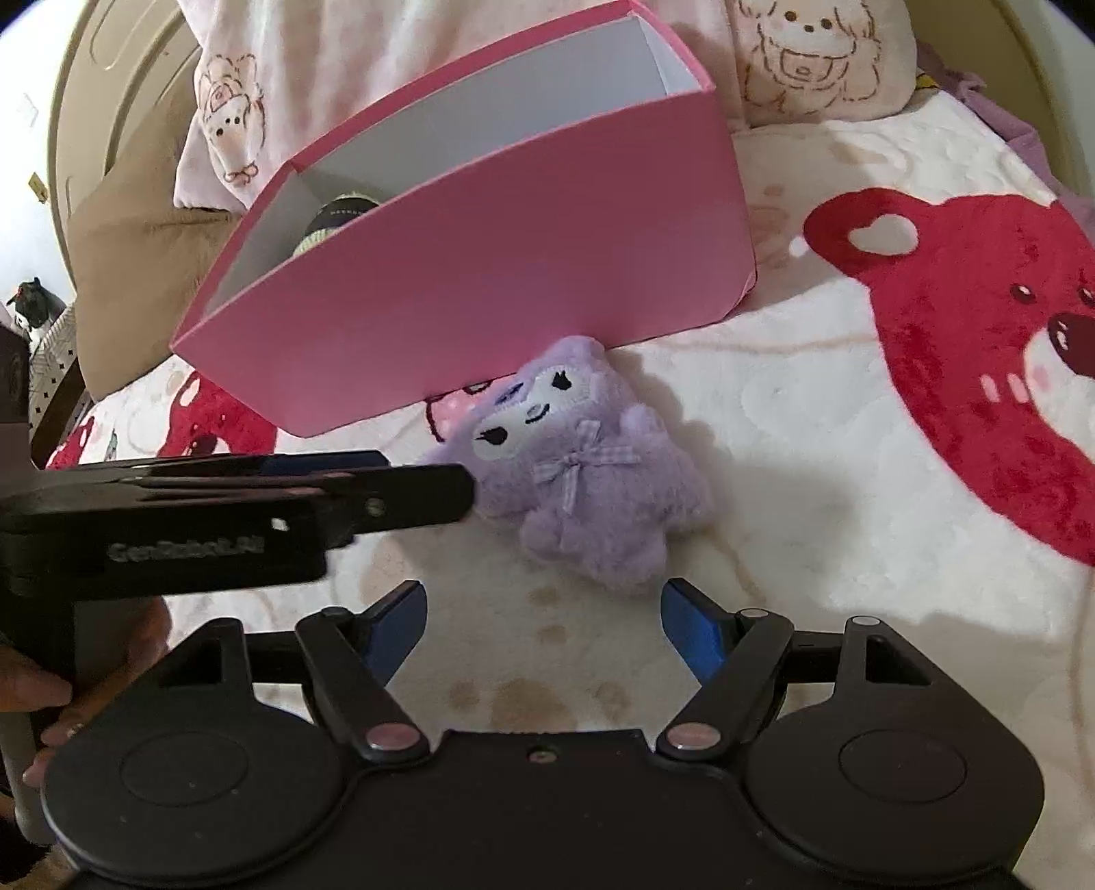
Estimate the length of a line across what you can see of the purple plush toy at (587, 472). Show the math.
True size ≈ 6.1 cm
Endpoints: (517, 533), (656, 413)
Size in the image = sqrt((656 - 517)^2 + (533 - 413)^2) = 184 px
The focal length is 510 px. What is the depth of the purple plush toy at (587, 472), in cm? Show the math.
Distance from the camera = focal length * true size / size in the image = 510 * 6.1 / 184 = 16.9 cm
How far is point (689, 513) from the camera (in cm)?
15.6
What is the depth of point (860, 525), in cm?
14.3
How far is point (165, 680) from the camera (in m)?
0.063
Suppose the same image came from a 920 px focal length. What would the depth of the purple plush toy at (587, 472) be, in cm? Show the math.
Distance from the camera = focal length * true size / size in the image = 920 * 6.1 / 184 = 30.5 cm
